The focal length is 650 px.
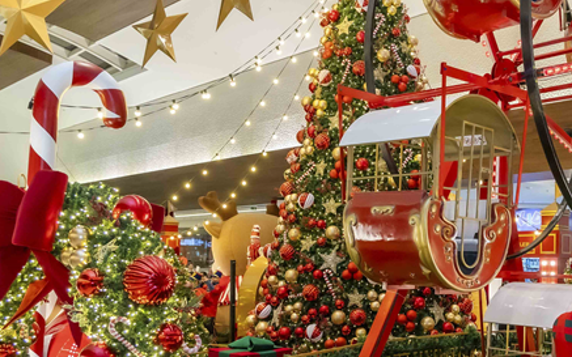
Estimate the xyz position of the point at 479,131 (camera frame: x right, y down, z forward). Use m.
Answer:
(1.45, -0.35, 4.77)

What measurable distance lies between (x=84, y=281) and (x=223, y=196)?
40.4ft

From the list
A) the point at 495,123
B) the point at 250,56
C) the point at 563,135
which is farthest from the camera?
the point at 250,56

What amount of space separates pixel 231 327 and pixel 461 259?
5753mm

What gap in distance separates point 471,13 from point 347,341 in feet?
12.2

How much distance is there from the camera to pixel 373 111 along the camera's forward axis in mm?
4362

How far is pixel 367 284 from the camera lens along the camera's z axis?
265 inches

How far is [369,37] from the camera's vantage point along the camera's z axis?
498 cm

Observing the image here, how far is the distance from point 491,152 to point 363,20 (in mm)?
3235

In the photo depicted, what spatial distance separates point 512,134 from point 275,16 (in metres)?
8.07

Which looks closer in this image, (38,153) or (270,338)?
(38,153)

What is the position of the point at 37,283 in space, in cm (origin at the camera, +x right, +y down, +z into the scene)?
(-115, 49, 319)

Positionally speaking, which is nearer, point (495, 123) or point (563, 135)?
point (495, 123)

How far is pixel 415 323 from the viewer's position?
670 cm

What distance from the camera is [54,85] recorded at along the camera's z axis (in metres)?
3.64

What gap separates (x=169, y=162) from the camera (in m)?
16.5

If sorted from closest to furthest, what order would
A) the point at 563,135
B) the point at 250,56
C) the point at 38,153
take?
the point at 38,153 < the point at 563,135 < the point at 250,56

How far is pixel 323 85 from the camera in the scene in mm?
7026

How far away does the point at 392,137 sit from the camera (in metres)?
3.94

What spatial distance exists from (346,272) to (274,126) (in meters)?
6.86

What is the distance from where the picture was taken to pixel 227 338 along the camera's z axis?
10.0m

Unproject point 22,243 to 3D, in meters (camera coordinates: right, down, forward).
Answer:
(-1.06, 0.27, 2.79)

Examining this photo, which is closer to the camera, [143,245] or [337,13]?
[143,245]
